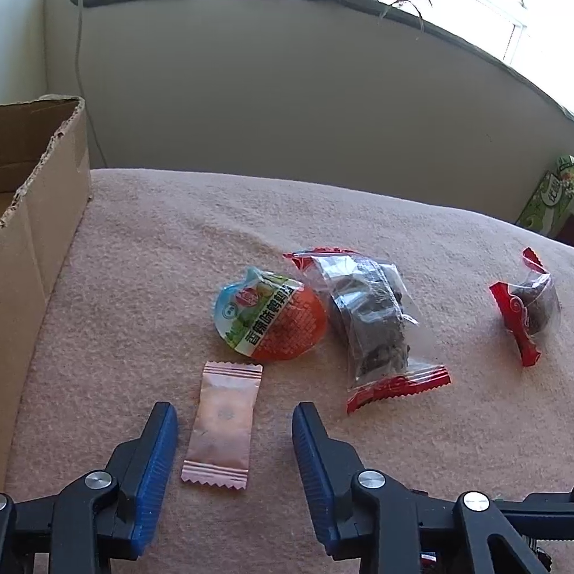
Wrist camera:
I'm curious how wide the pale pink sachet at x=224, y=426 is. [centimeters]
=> About 2.0 cm.
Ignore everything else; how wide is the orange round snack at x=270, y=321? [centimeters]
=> About 4.5 cm.
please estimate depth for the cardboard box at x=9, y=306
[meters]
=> About 0.098 m.
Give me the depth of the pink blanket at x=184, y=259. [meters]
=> About 0.173 m.
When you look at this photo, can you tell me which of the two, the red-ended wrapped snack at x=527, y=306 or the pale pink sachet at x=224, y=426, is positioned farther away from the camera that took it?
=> The red-ended wrapped snack.
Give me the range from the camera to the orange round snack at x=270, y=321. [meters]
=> About 0.138 m.
